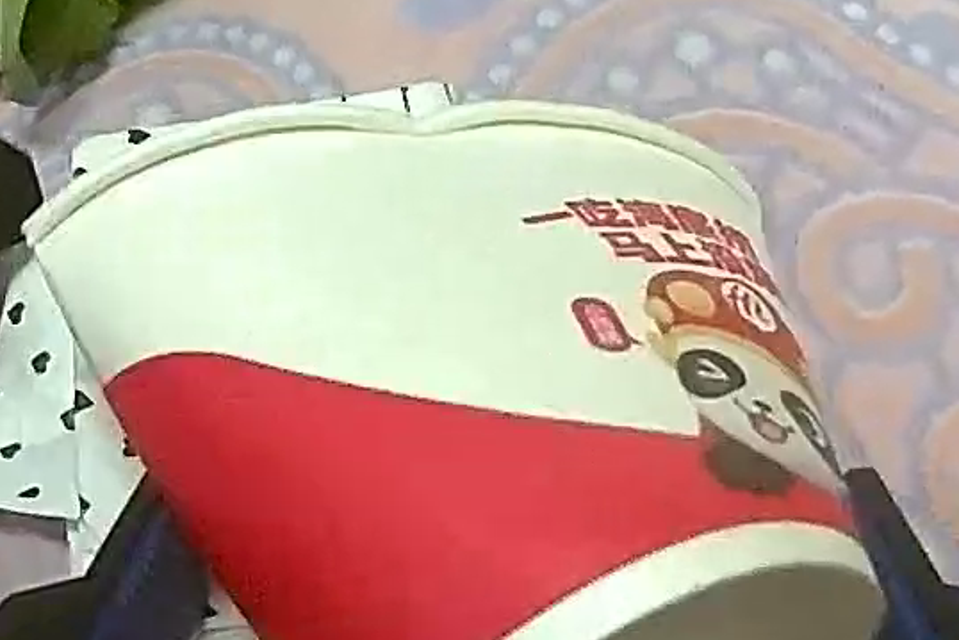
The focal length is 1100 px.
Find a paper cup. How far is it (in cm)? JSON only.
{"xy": [469, 396], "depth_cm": 9.2}
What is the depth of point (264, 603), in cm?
9.8
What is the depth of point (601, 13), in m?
0.19
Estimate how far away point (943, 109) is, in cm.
16.7
